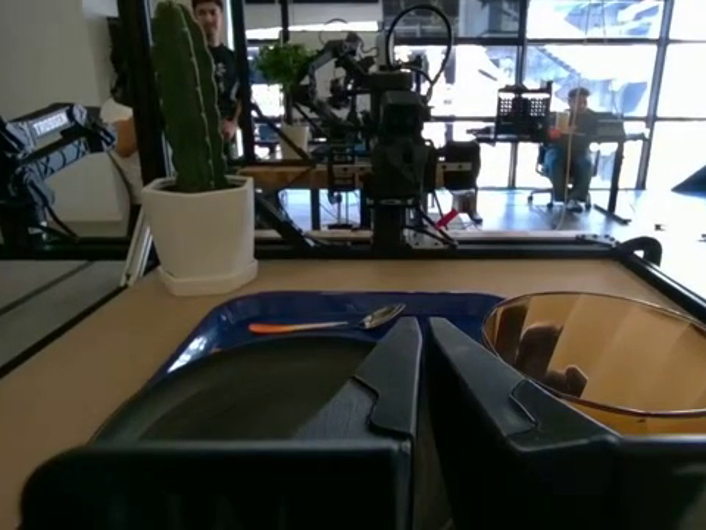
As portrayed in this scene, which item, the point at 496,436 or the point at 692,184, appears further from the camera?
the point at 692,184

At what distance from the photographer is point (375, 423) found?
0.203 feet

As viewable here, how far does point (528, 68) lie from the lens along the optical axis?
4404 millimetres

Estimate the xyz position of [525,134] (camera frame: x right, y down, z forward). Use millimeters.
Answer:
(1564, -1178, 4225)

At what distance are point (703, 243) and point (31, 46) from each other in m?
5.468

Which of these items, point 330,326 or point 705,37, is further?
point 705,37

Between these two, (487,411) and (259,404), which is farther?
(259,404)

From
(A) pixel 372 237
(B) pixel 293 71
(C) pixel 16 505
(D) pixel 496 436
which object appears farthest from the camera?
(B) pixel 293 71

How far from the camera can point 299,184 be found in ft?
7.652

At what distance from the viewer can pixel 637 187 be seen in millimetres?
4593

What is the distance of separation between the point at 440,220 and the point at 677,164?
15.846 feet

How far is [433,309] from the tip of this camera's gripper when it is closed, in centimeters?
47.9

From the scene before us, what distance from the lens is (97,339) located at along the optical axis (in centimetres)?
55.0

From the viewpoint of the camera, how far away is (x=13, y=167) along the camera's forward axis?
80.9cm

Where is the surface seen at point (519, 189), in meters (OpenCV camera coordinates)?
(1.651, -0.749, 4.627)

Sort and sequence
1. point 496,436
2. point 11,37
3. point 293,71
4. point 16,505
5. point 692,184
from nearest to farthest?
point 496,436 < point 16,505 < point 293,71 < point 11,37 < point 692,184

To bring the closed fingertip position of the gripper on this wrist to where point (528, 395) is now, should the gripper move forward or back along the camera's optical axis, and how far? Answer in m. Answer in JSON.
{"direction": "back", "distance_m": 0.039}

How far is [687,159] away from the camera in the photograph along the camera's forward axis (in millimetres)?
4458

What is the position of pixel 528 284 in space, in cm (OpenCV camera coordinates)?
(25.1, 2.8, 66.7)

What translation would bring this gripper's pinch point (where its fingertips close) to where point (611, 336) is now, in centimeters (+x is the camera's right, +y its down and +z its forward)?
(9.0, 1.2, 8.6)

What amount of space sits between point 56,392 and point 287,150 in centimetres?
223.5

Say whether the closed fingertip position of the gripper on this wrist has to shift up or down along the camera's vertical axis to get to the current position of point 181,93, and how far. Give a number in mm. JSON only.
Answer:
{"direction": "up", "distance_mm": 236}

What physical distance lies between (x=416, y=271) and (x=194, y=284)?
31.8 cm

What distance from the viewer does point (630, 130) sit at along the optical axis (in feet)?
14.713

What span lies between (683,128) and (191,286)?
17.176 ft

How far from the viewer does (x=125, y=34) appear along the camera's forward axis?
729 millimetres

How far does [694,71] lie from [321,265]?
16.733ft
